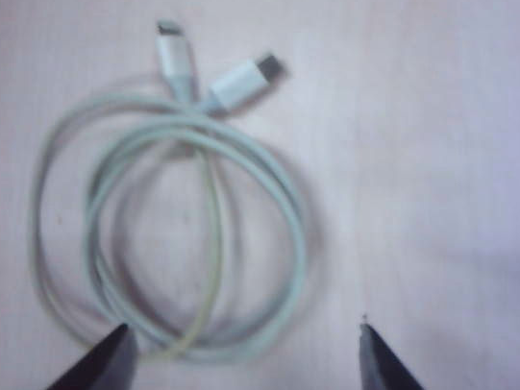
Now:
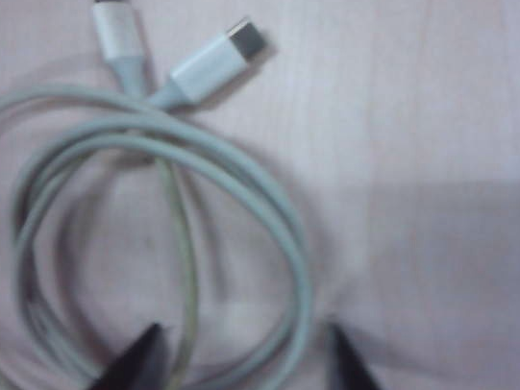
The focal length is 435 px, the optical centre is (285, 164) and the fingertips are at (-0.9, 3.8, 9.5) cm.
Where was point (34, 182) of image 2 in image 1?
[106, 165]
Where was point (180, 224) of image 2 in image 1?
[211, 201]
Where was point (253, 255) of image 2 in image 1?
[265, 229]
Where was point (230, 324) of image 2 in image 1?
[244, 283]
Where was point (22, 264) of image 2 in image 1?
[90, 230]
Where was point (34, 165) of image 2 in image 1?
[105, 153]
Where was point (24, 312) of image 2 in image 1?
[87, 269]
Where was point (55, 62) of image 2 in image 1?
[125, 78]
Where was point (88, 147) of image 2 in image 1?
[148, 139]
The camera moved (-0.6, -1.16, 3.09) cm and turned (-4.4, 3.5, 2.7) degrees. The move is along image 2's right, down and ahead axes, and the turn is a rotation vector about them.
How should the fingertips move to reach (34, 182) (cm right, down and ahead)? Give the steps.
Same point in image 1: (106, 165)
Lens distortion: small
With the camera's turn undone = (106, 165) rotated by (4.4, -3.5, -2.7) degrees = (73, 140)
Parallax in y = 140 - 182 = -42 px
Pixels from centre = 140 - 164 = -24 px
Depth = (focal length * move down - pixels from centre * move ahead) / parallax = (435 * (-1.16) - (-24) * 3.09) / (-42) = (-504.6 - (-74.16)) / (-42) = -430.44 / (-42) = 10.2 cm
Right of the camera = (x - centre x) * depth / focal length = (34 - 285) * 10.2 / 435 = -5.9 cm
Down from the camera = (y - centre y) * depth / focal length = (182 - 164) * 10.2 / 435 = 0.4 cm
From the fingertips = (right, down, depth) - fingertips = (-5.9, 0.4, 10.2) - (-0.9, 3.8, 9.5) = (-5.0, -3.4, 0.7) cm
Between the fingers? no
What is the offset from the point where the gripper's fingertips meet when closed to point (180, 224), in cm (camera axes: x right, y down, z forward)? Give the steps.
Same point in image 1: (211, 201)
Lens distortion: small
With the camera's turn undone = (211, 201) rotated by (4.4, -3.5, -2.7) degrees = (185, 172)
Parallax in y = 172 - 224 = -52 px
Pixels from centre = 172 - 164 = 8 px
Depth = (focal length * move down - pixels from centre * move ahead) / parallax = (435 * (-1.16) - 8 * 3.09) / (-52) = (-504.6 - 24.72) / (-52) = -529.32 / (-52) = 10.2 cm
Right of the camera = (x - centre x) * depth / focal length = (180 - 285) * 10.2 / 435 = -2.5 cm
Down from the camera = (y - centre y) * depth / focal length = (224 - 164) * 10.2 / 435 = 1.4 cm
From the fingertips = (right, down, depth) - fingertips = (-2.5, 1.4, 10.2) - (-0.9, 3.8, 9.5) = (-1.6, -2.4, 0.7) cm
Between the fingers? no
